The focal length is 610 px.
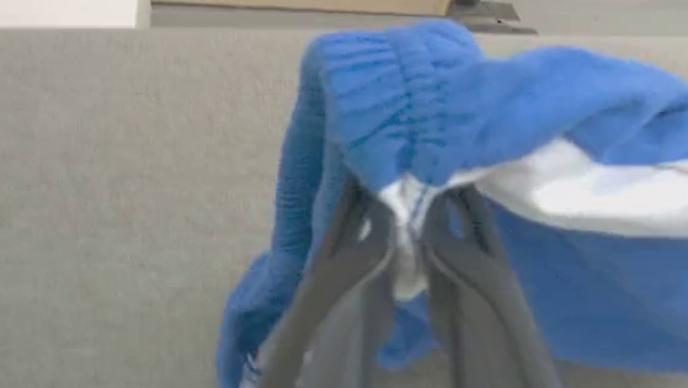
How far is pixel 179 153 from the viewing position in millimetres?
317

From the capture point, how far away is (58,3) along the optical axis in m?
0.672

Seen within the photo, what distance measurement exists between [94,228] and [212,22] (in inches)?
26.68

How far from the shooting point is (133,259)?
0.278m

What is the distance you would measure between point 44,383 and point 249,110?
16.7 cm

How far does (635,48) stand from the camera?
0.461 meters

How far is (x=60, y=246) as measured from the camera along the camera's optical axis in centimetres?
27.6

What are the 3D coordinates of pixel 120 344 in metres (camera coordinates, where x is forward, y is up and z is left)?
(0.257, -0.059, 0.090)

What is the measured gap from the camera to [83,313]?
26.2cm

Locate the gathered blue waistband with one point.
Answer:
(395, 81)

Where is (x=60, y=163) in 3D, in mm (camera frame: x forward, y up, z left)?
(302, 16, 137)

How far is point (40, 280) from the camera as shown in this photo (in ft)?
0.875

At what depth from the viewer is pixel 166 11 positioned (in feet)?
2.896
